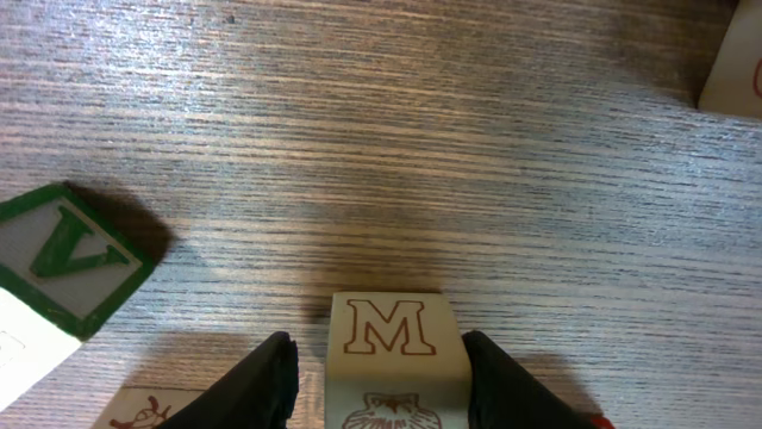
Query: What's the left-right separation from the fingertips to the pale wooden cube at pixel column 398, row 364 in cm?
Result: right by 0.4
